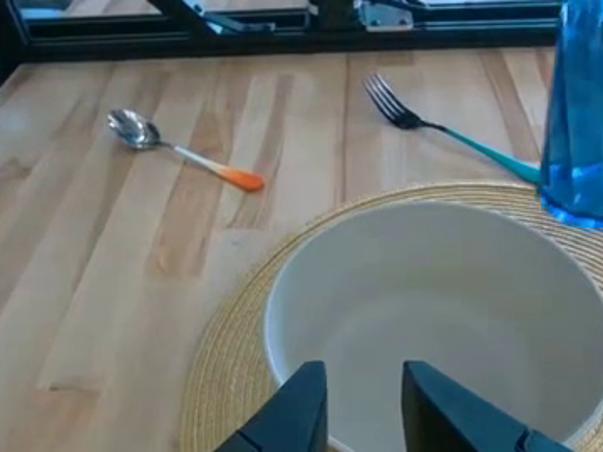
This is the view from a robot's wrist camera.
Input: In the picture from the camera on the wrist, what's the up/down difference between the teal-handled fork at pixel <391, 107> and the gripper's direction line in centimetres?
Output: 4.4 cm up
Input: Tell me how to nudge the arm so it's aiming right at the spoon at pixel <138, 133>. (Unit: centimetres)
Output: 17.4 cm left and 2.4 cm up
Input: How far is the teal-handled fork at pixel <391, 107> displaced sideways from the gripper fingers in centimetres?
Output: 5.1 cm right
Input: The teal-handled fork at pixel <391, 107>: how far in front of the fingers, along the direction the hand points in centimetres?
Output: 43.8 cm
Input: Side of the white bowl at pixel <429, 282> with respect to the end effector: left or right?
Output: right
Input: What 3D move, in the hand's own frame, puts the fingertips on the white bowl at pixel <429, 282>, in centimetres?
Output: 5.5 cm right, 5.4 cm down and 22.7 cm forward
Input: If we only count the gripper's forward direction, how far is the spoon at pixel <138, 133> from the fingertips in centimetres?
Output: 40.3 cm
